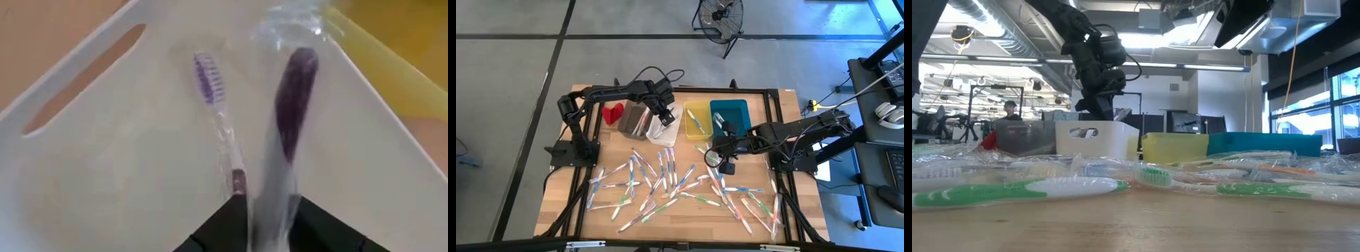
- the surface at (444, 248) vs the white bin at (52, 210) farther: the surface at (444, 248)
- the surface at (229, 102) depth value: 7.3 inches
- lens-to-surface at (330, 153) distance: 7.5 inches
